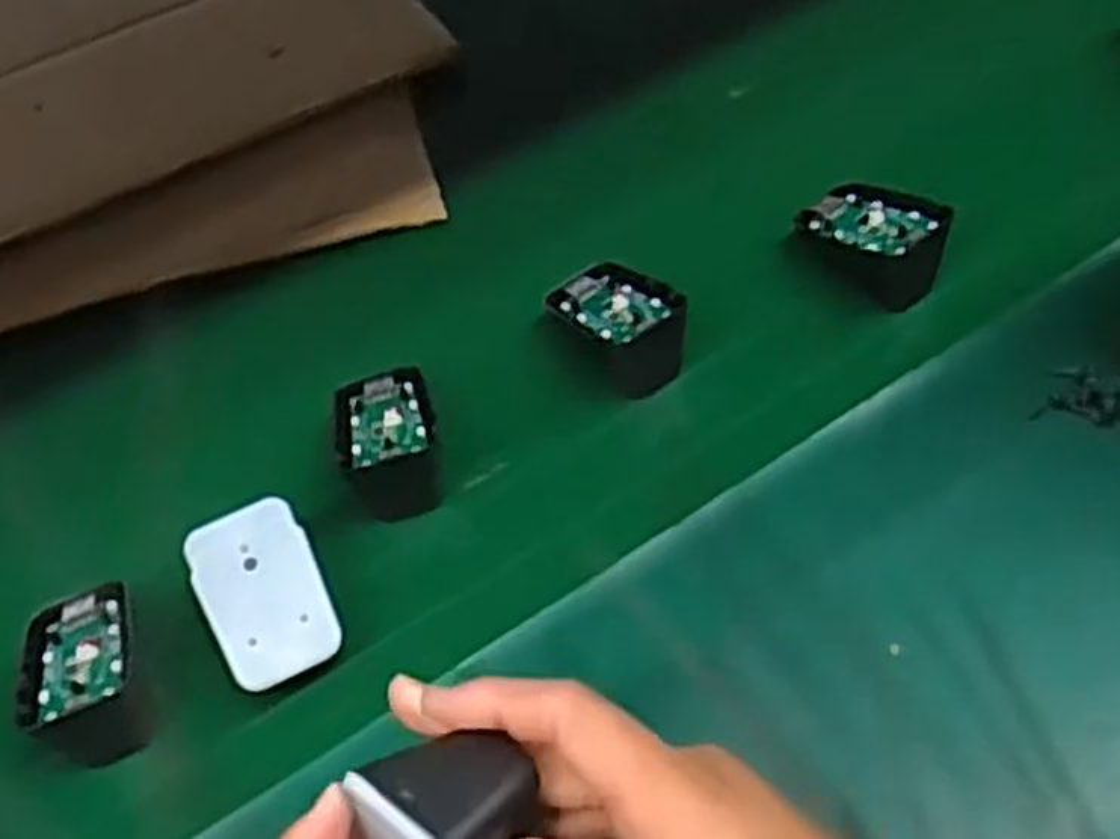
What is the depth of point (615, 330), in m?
0.498
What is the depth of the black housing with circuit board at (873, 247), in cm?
53.3
